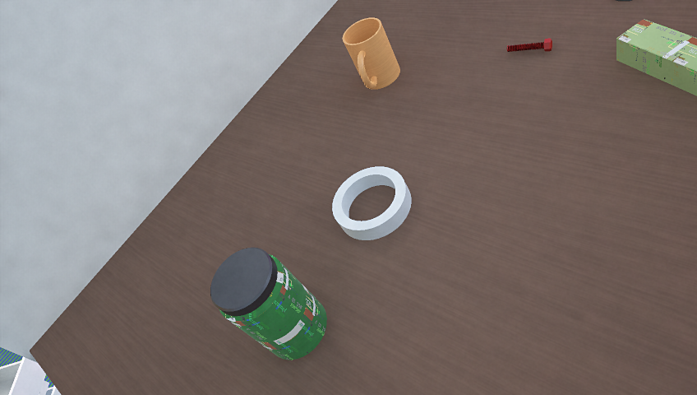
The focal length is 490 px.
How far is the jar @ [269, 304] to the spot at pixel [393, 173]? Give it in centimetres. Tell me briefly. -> The jar @ [269, 304] and the spot at pixel [393, 173] sit about 25.6 cm from each other.
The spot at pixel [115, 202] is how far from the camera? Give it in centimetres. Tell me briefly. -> The camera sees the spot at pixel [115, 202] at a depth of 81.6 cm.
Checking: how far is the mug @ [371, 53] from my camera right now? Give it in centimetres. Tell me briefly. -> The depth of the mug @ [371, 53] is 76.7 cm.
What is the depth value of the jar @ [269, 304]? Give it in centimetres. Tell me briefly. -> The jar @ [269, 304] sits 49.2 cm from the camera.
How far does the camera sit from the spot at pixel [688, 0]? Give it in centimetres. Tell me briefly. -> The estimated depth of the spot at pixel [688, 0] from the camera is 66.5 cm.
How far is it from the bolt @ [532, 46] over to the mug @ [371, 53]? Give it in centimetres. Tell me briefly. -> The real-world distance between the bolt @ [532, 46] and the mug @ [371, 53] is approximately 23.6 cm.
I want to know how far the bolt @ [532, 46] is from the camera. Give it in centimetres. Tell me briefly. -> The bolt @ [532, 46] appears at a camera distance of 71.7 cm.
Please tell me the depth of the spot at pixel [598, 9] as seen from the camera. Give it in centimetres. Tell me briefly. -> From the viewpoint of this photo, the spot at pixel [598, 9] is 72.3 cm away.
